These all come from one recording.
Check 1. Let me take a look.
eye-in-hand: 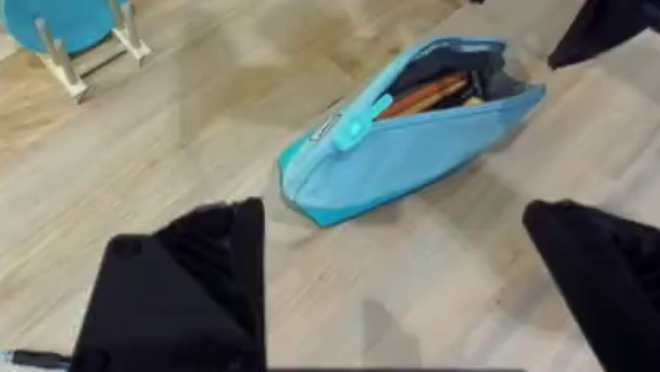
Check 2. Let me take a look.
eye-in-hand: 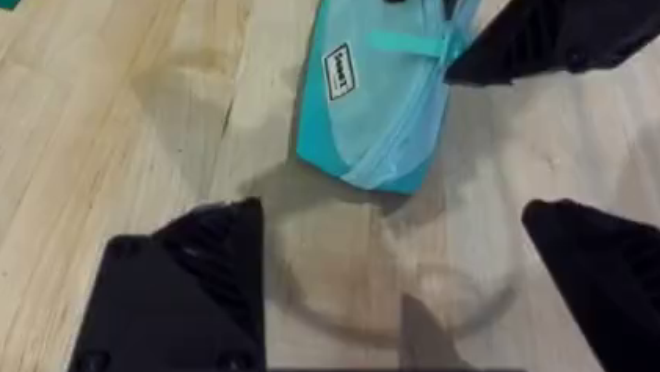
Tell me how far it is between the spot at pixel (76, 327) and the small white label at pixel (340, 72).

7.3 inches

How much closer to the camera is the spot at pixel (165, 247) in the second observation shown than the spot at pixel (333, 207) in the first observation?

12.5 inches

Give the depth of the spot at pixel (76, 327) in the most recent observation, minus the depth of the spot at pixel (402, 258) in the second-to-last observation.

-9.7 inches

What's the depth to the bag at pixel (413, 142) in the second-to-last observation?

17.8 inches

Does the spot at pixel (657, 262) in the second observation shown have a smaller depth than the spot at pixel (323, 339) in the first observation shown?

yes

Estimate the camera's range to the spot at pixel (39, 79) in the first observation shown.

19.6 inches

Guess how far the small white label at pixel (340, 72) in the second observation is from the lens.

12.4 inches

